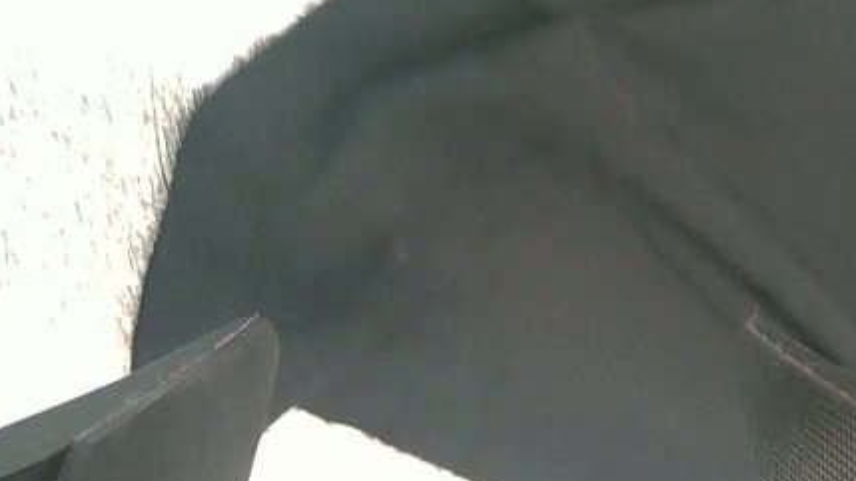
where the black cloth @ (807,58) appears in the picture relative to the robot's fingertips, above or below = Above.
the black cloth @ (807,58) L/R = Right.
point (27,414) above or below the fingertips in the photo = Below.
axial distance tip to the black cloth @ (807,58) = 110mm.
